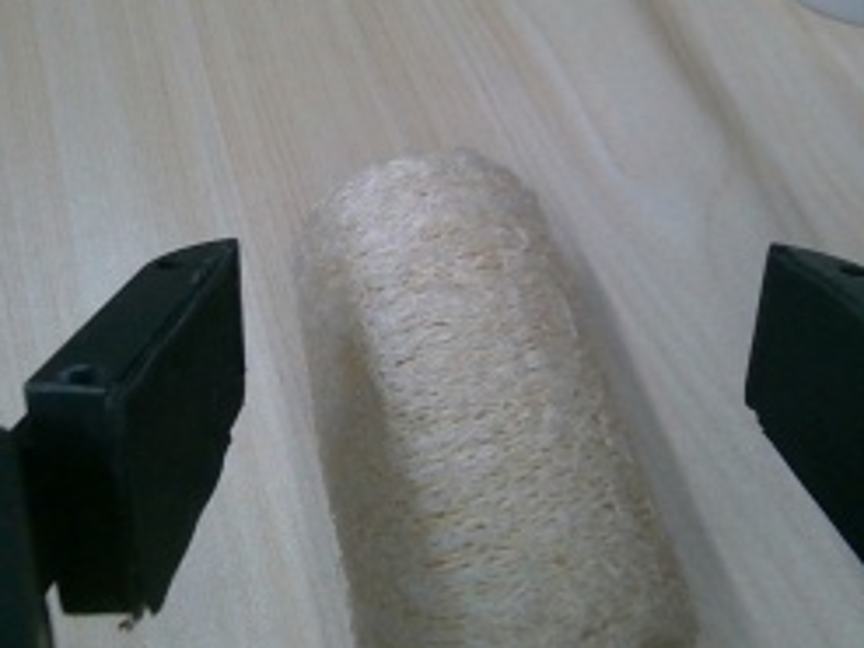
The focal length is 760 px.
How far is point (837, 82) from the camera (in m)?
0.179
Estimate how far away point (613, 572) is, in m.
0.096
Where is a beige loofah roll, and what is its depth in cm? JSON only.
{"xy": [498, 523], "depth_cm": 9.7}
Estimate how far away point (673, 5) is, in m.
0.193
